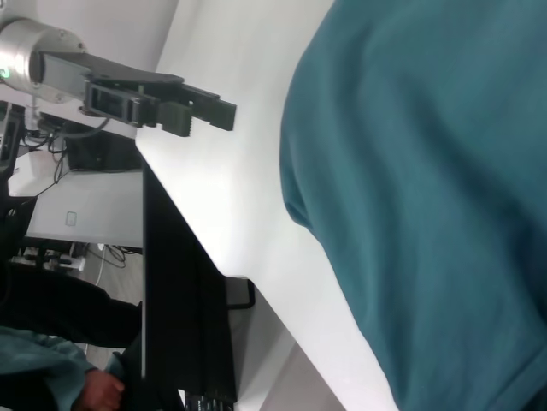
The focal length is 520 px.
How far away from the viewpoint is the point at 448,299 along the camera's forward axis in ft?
0.720

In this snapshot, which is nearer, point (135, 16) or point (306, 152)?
point (306, 152)

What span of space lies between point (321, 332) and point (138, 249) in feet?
7.066

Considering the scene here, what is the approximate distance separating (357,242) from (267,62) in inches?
11.60

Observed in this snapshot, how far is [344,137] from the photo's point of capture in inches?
11.23

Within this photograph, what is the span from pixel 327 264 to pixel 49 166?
1.777 metres

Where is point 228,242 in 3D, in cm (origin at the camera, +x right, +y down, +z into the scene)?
(-4.6, 3.2, 48.2)

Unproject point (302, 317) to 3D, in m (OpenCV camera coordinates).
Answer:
(0.017, 0.076, 0.362)

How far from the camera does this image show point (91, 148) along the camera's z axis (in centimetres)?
192.7

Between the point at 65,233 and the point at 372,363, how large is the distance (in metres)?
1.964

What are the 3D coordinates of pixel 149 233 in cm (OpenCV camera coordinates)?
(-18.1, 3.5, 72.7)

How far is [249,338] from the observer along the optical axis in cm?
79.6

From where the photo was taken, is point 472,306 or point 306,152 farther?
point 306,152

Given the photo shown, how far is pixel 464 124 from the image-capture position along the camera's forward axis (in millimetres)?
238

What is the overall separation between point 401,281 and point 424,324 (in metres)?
0.021

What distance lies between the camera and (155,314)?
67.1cm

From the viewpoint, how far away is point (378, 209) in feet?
0.833

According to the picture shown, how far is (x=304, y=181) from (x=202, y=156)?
30.3cm

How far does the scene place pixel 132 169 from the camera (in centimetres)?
203.4

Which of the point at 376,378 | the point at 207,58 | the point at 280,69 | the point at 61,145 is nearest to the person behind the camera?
the point at 376,378

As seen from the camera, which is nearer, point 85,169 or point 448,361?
point 448,361

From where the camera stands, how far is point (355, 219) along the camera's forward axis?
0.871 feet

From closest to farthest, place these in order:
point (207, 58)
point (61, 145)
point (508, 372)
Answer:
point (508, 372)
point (207, 58)
point (61, 145)
